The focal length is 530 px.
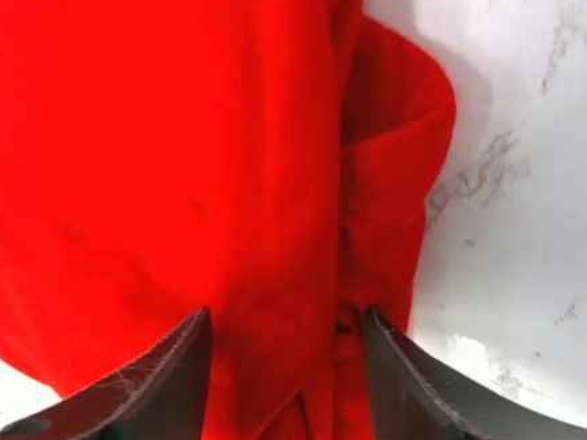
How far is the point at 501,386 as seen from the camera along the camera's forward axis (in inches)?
5.53

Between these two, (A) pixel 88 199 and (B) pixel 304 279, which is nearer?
(B) pixel 304 279

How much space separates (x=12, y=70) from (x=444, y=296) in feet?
0.535

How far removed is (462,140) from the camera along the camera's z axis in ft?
0.417

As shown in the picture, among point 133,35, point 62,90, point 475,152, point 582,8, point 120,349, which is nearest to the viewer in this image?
point 582,8

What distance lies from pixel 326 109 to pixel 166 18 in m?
0.056

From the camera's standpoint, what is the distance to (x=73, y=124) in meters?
0.180

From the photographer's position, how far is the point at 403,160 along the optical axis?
12.6 cm

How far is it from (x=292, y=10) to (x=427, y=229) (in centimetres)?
6.4

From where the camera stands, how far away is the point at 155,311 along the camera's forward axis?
18.5 centimetres

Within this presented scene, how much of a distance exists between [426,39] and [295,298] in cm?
7.0

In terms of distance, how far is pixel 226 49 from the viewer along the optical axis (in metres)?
0.134

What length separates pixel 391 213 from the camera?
0.131 metres

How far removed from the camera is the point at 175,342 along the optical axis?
0.116 m

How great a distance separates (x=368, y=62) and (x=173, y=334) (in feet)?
0.263

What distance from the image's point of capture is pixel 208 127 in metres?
0.146

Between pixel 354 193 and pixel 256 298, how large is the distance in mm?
38

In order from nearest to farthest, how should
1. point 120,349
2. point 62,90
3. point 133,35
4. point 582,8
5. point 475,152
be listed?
point 582,8 → point 475,152 → point 133,35 → point 62,90 → point 120,349

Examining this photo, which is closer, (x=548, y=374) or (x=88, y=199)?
(x=548, y=374)

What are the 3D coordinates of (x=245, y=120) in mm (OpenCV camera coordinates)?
(-12, -25, 134)

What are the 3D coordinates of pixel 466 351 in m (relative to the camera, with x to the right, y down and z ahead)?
(0.048, 0.037, 0.144)

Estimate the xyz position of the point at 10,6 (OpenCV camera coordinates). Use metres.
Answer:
(-0.092, -0.070, 0.174)
